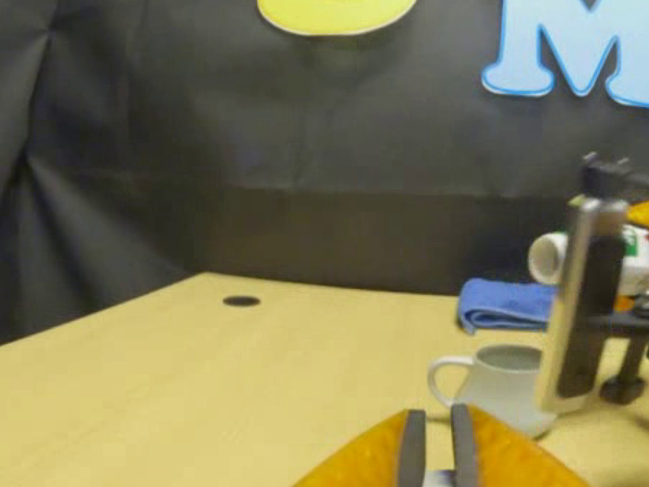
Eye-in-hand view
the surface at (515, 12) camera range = 25.5in
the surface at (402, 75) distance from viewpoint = 27.8in
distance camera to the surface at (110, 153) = 32.3in
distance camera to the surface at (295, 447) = 12.4in
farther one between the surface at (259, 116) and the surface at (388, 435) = the surface at (259, 116)
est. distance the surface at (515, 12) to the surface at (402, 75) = 9.5in
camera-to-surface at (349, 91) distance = 28.7in
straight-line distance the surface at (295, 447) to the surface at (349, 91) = 24.3in
